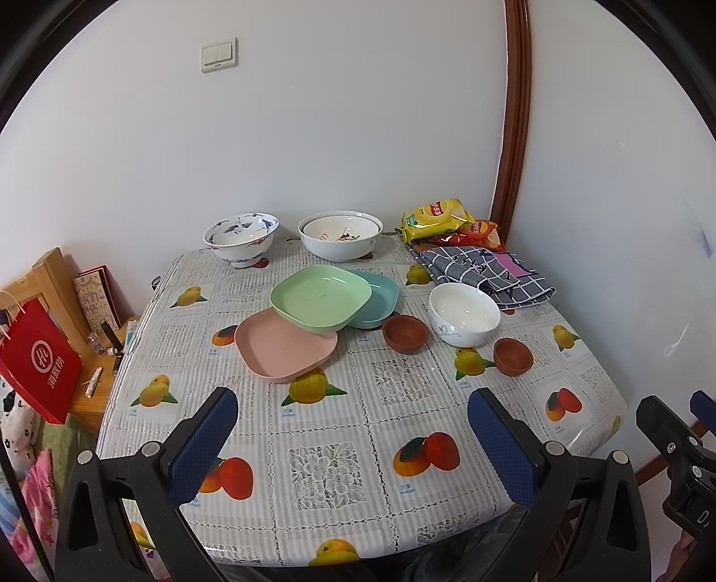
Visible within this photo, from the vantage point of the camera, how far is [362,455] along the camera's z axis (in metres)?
0.291

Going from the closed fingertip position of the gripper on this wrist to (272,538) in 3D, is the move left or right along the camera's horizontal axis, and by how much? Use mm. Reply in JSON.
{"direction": "left", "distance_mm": 84}

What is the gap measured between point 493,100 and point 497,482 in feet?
3.000

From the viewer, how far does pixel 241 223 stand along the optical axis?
0.643m

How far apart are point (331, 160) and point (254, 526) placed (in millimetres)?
738

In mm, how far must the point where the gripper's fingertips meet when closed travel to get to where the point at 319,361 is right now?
241

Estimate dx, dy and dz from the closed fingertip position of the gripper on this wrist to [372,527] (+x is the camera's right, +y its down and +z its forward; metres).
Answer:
(0.021, 0.191, 0.092)

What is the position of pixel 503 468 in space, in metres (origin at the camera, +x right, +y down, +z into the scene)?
(0.051, 0.053, 0.073)

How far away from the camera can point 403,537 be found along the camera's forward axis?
21.3cm

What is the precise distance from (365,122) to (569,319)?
743 millimetres

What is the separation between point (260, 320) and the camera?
436mm

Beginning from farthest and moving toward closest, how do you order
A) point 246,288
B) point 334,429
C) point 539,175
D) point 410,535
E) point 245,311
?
point 539,175
point 246,288
point 245,311
point 334,429
point 410,535

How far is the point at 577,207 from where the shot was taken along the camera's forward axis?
0.485m

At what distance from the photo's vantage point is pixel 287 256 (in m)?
0.637

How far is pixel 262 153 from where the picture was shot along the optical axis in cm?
57.5

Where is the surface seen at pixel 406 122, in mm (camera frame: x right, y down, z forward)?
(138, -494, 589)

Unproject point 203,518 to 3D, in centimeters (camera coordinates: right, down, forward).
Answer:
(-16.7, 23.0, 20.8)

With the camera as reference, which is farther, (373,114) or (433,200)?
(433,200)

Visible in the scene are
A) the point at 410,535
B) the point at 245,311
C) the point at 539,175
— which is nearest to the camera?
the point at 410,535

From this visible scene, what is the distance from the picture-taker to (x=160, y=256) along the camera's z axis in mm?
655

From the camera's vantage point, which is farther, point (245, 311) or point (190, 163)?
point (190, 163)

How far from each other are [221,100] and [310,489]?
781 millimetres

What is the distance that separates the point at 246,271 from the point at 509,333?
0.559 metres

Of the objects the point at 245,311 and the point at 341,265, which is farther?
the point at 341,265

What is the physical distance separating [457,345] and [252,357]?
31.4 cm

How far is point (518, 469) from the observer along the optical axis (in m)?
0.064

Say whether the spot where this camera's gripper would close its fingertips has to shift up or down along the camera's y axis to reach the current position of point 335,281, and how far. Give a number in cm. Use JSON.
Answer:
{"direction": "up", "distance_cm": 8.7}
